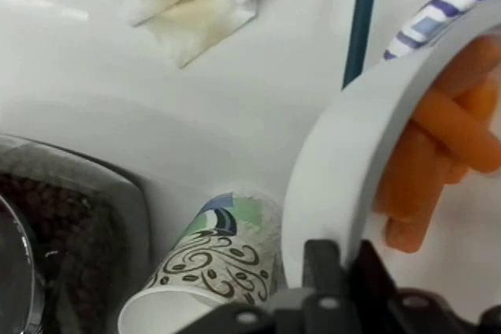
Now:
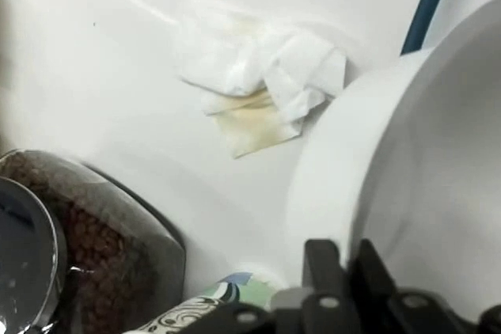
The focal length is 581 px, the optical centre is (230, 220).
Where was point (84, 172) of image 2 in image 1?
[0, 139]
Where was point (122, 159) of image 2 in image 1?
[37, 113]
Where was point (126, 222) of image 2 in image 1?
[80, 178]
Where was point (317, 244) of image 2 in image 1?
on the gripper
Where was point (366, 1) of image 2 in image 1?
out of view
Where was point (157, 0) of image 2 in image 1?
out of view
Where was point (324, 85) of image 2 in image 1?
out of view
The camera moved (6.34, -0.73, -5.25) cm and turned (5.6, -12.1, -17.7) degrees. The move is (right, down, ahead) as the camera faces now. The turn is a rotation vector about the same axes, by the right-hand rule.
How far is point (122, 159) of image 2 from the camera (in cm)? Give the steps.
In image 1: (37, 113)
Lens distortion: small
Corrected for the turn = (37, 113) rotated by (-5.6, 12.1, 17.7) degrees = (197, 141)
Parallax in x = 197 - 122 = 75 px
Pixels from centre = 197 - 230 = -33 px
Depth = (focal length * move right - pixels from centre * move ahead) / parallax = (581 * 6.34 - (-33) * (-5.25)) / 75 = (3683.54 - 173.25) / 75 = 3510.29 / 75 = 46.8 cm
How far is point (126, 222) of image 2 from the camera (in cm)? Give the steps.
In image 1: (80, 178)
Lens distortion: small
Corrected for the turn = (80, 178) rotated by (-5.6, 12.1, 17.7) degrees = (215, 211)
Parallax in x = 215 - 126 = 89 px
Pixels from centre = 215 - 230 = -15 px
Depth = (focal length * move right - pixels from centre * move ahead) / parallax = (581 * 6.34 - (-15) * (-5.25)) / 89 = (3683.54 - 78.75) / 89 = 3604.79 / 89 = 40.5 cm
